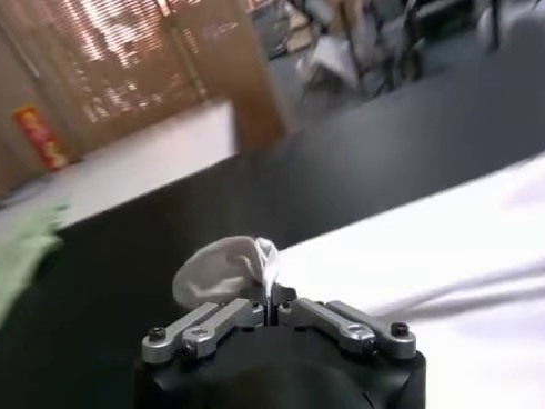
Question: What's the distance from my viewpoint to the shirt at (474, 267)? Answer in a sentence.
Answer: I'd estimate 0.26m.

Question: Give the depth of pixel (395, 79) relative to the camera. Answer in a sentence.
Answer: It's roughly 2.61m from the lens.

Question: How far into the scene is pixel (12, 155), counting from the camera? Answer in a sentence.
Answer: I'd say 1.25m.

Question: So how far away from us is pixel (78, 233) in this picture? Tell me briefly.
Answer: Depth: 0.59m.

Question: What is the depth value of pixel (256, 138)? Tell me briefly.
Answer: Estimated at 1.13m.

